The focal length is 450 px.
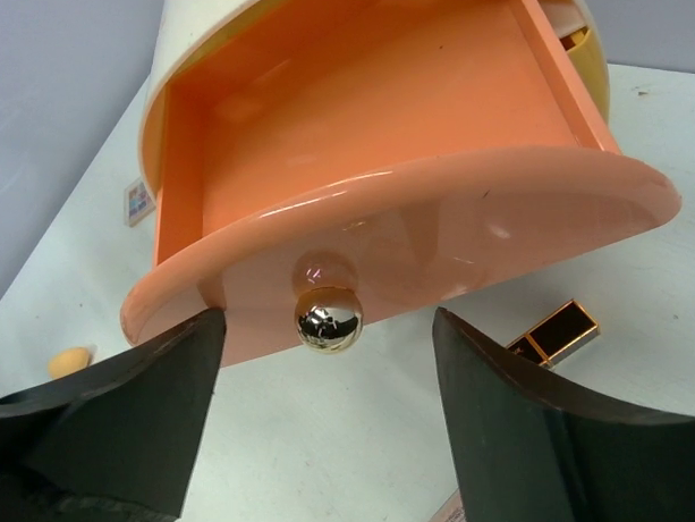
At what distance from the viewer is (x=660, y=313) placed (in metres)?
0.271

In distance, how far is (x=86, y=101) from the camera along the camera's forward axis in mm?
784

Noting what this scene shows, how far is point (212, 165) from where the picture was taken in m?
0.254

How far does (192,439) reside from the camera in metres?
0.119

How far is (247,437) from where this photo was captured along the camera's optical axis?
1.297 ft

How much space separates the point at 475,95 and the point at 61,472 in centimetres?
17.8

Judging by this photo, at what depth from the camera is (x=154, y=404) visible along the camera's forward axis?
0.315 feet

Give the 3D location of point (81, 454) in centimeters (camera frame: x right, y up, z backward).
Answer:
(-4.3, -3.1, -6.9)

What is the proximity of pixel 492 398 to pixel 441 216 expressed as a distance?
0.046 metres

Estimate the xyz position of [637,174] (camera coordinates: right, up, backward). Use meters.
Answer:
(0.076, 0.023, -0.115)

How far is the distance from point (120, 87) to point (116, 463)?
894 millimetres

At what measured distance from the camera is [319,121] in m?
0.221

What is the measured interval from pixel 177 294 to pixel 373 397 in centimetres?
24.7

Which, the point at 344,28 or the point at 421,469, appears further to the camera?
the point at 421,469

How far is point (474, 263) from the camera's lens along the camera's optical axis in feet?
0.454

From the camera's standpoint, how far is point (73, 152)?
2.624ft

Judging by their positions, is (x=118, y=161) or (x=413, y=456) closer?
(x=413, y=456)

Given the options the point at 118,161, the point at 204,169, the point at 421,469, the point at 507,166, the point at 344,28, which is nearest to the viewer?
the point at 507,166

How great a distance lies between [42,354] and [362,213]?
711 millimetres

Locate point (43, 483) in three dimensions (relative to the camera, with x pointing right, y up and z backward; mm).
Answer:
(-43, -32, -62)

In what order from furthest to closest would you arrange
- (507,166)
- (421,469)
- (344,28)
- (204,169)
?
(421,469), (204,169), (344,28), (507,166)

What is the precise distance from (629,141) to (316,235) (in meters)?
0.307

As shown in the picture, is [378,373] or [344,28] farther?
[378,373]
